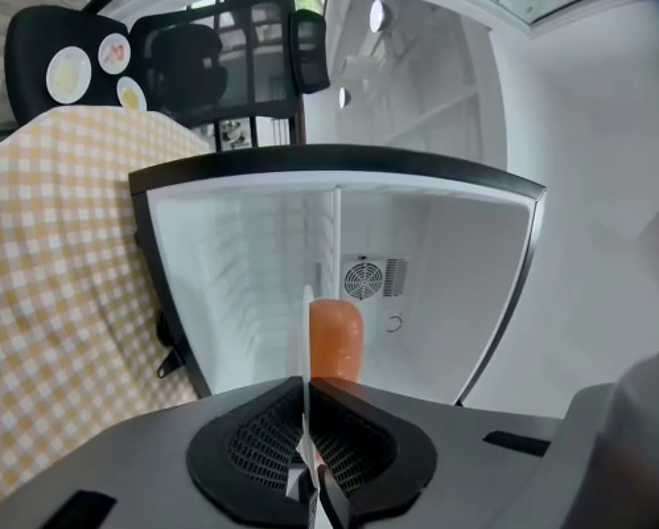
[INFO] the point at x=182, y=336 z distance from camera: 18.8 cm
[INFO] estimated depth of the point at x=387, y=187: 19.2 cm
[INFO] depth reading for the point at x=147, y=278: 18.7 cm
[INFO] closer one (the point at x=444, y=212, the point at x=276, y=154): the point at x=276, y=154
